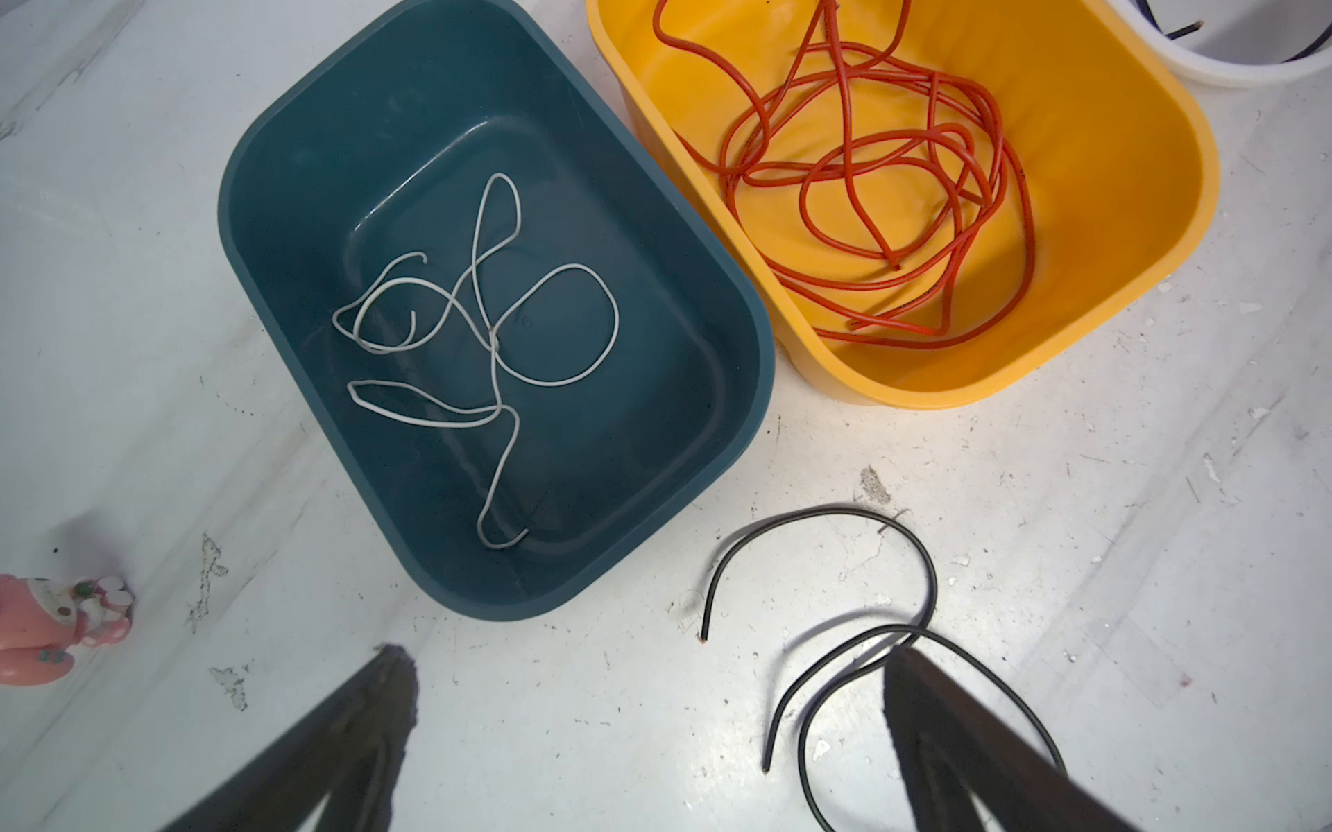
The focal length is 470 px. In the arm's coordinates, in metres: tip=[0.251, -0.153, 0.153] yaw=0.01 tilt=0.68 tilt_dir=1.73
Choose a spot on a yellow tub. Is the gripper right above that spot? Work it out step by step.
Yellow tub: at (1124, 144)
Where the gripper would land: (683, 584)
Offset right in the picture ≈ 0.182 m
Offset up in the picture ≈ 0.163 m
Picture right, in the arm's axes = (cos(yaw), sin(yaw)) = (cos(0.01), sin(0.01)) = (1.000, 0.010)
Picture up, in the arm's axes = (-sin(yaw), cos(yaw)) = (-0.010, 1.000)
Move = offset right * picture right + offset up * picture up = 0.182 * (1.000, 0.010) + 0.163 * (-0.010, 1.000) = (0.180, 0.165) m
Target = tip + move = (0.251, -0.153) + (0.180, 0.165) = (0.431, 0.012) m
Distance to move = sqrt(0.180^2 + 0.165^2) = 0.244 m
Lined up (within 0.02 m)? 0.244 >= 0.02, so no
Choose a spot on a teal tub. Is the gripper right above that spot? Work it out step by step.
Teal tub: at (757, 347)
Where the gripper would land: (683, 584)
Offset right in the picture ≈ 0.033 m
Offset up in the picture ≈ 0.088 m
Picture right, in the arm's axes = (cos(yaw), sin(yaw)) = (cos(0.01), sin(0.01)) = (1.000, 0.010)
Picture up, in the arm's axes = (-sin(yaw), cos(yaw)) = (-0.010, 1.000)
Move = offset right * picture right + offset up * picture up = 0.033 * (1.000, 0.010) + 0.088 * (-0.010, 1.000) = (0.032, 0.088) m
Target = tip + move = (0.251, -0.153) + (0.032, 0.088) = (0.283, -0.065) m
Distance to move = sqrt(0.032^2 + 0.088^2) = 0.094 m
Lined up (within 0.02 m)? 0.094 >= 0.02, so no
